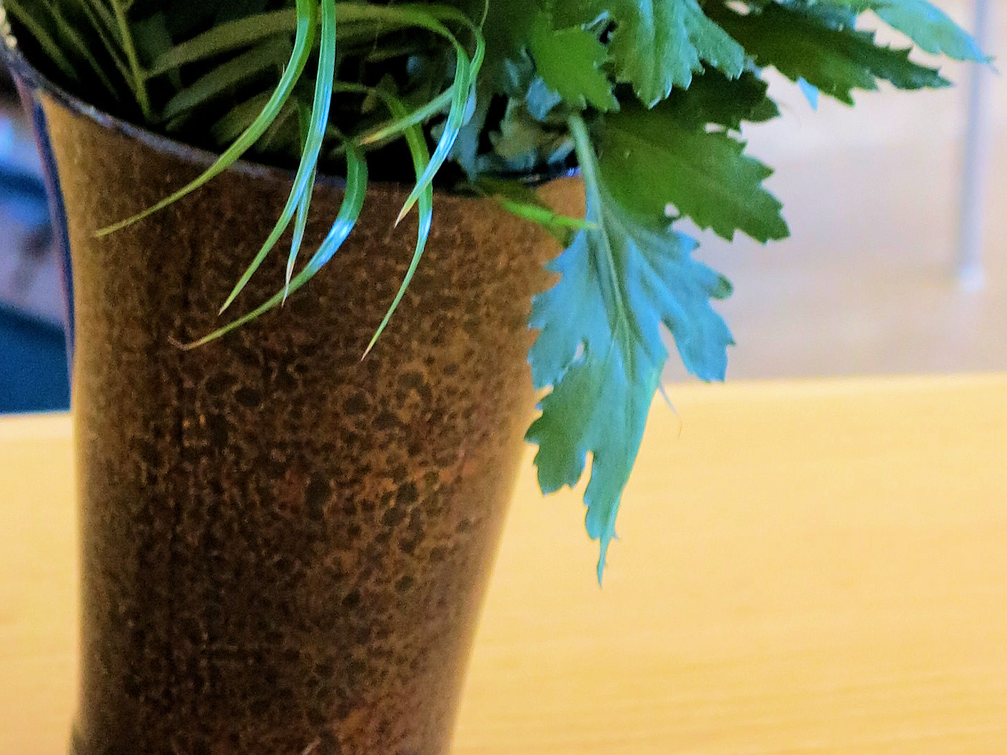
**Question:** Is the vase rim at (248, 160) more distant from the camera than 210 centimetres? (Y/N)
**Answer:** N

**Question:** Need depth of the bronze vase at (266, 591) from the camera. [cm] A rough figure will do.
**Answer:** 109 centimetres

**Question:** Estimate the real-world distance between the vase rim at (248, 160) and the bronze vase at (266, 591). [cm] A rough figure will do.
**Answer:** 12 centimetres

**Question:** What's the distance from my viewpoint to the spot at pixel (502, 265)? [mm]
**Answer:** 1068 millimetres

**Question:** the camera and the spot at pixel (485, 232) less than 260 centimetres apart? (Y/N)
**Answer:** Y

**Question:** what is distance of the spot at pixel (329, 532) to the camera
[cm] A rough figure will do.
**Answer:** 109 centimetres

